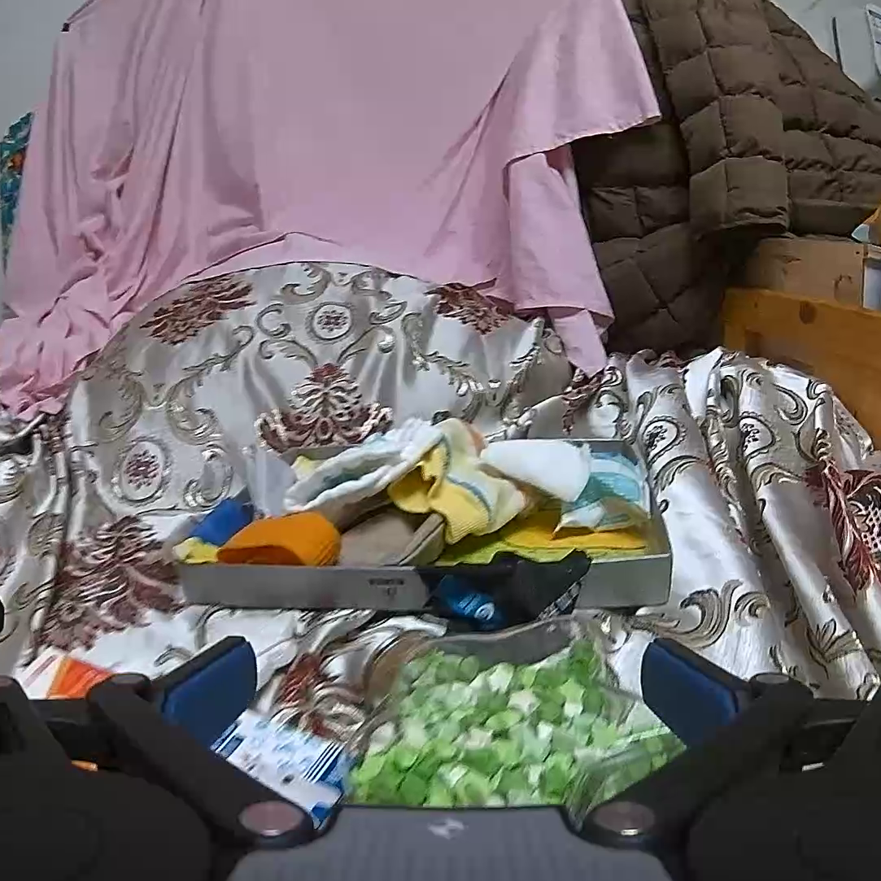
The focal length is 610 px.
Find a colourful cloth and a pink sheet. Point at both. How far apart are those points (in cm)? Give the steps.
Colourful cloth: at (449, 484), depth ≈ 45.0 cm
Pink sheet: at (259, 98), depth ≈ 91.2 cm
Difference in the image plane ≈ 81.8 cm
Depth difference = 91.2 - 45.0 = 46.2 cm
Total distance = √(difference in the image plane² + depth difference²) = √(81.8² + 46.2²) = 93.9 cm
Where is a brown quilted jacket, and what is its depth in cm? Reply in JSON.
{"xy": [765, 142], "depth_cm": 56.0}
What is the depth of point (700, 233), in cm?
65.0
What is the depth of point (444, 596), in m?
0.383
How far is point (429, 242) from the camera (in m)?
1.017
